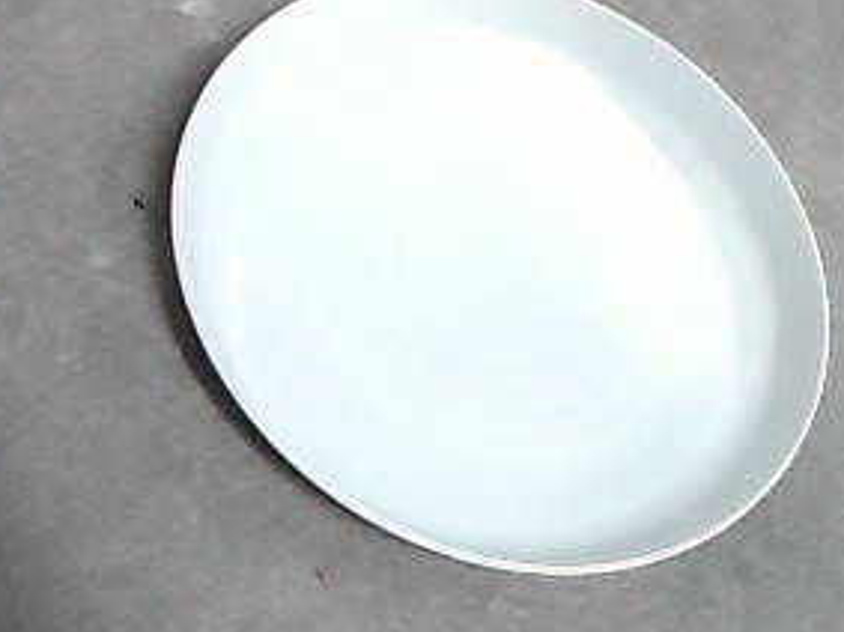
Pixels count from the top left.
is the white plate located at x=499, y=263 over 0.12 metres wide yes
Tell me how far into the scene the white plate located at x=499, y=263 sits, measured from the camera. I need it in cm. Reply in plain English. In this image, the depth of the white plate located at x=499, y=263 is roughly 38.0 centimetres.
